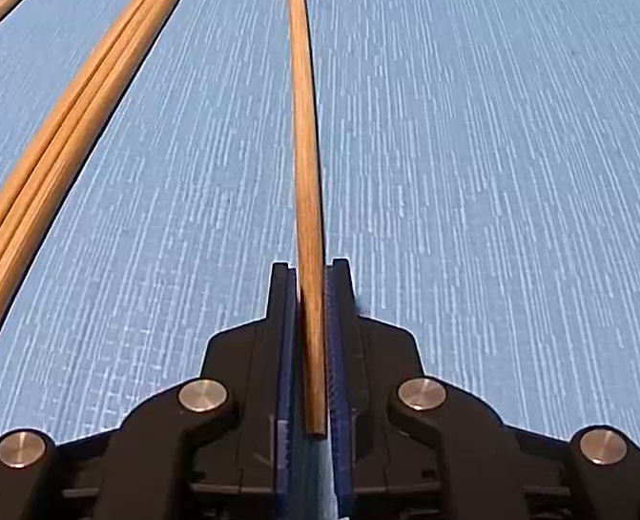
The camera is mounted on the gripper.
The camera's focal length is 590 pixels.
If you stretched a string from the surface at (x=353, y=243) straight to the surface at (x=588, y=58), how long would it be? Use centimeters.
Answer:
Roughly 11.3 centimeters in a straight line.
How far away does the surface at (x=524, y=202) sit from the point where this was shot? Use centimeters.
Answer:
14.6 centimeters or so.
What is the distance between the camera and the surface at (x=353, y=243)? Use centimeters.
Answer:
Depth: 14.1 centimeters.
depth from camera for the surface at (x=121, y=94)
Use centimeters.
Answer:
Depth: 17.8 centimeters.
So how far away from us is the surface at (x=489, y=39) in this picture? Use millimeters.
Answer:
Roughly 187 millimeters.
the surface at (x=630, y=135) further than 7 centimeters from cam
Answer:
Yes
